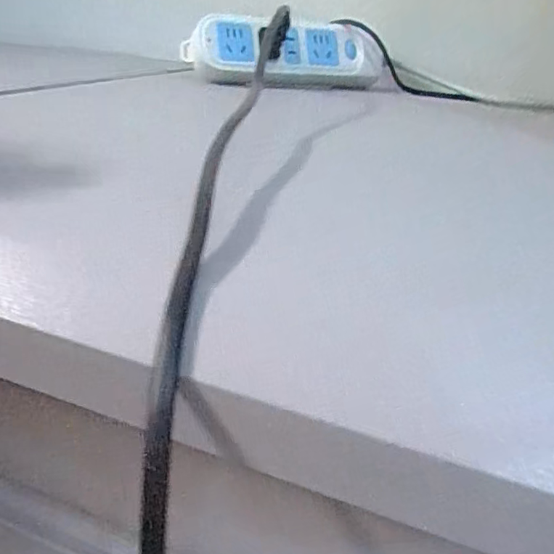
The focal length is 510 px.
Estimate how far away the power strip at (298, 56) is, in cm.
48.3
